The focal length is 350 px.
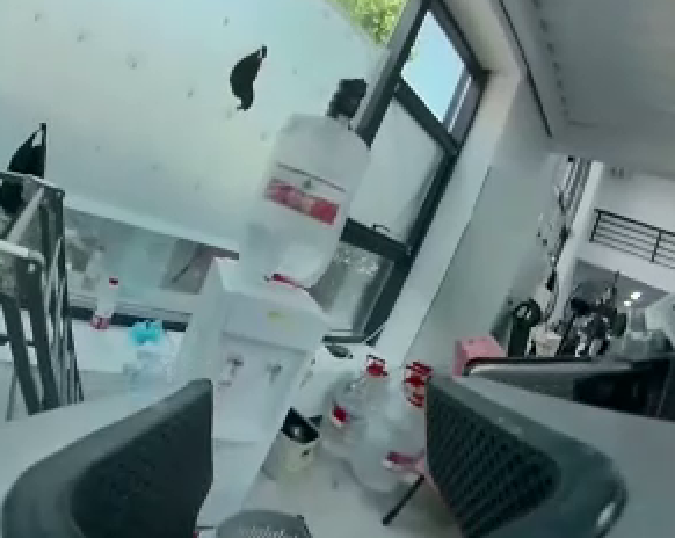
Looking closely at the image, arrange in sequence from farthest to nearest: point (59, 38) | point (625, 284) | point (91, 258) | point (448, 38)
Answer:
1. point (625, 284)
2. point (448, 38)
3. point (91, 258)
4. point (59, 38)

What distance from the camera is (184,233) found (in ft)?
4.32

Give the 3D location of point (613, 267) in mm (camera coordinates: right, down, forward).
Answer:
(5668, 145, 6238)

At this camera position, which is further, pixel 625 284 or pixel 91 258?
pixel 625 284

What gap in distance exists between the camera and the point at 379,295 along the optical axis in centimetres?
249.4

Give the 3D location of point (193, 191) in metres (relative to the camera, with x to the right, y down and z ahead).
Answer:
(-0.561, -0.295, 1.269)

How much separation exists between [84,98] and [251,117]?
634 mm

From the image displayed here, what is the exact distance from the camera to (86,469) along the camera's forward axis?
4.8 centimetres

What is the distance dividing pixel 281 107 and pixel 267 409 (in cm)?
115.4

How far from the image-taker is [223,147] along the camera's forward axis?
1272mm

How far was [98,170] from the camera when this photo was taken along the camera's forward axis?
0.99 meters

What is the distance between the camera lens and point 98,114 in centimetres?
91.7

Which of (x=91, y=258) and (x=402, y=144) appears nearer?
(x=91, y=258)

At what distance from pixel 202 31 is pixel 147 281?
0.99m

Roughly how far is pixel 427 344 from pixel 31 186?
2.17m

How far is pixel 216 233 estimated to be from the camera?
1.42 meters

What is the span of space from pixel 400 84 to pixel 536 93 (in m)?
1.49

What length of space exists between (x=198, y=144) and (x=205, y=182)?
15.3cm

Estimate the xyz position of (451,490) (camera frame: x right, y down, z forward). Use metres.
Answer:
(0.030, 0.060, 0.086)

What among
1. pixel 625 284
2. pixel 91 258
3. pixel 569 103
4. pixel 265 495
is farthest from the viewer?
pixel 625 284

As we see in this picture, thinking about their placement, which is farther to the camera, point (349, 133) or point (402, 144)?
point (402, 144)

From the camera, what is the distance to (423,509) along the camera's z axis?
1.55 meters

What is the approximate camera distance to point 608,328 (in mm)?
3739
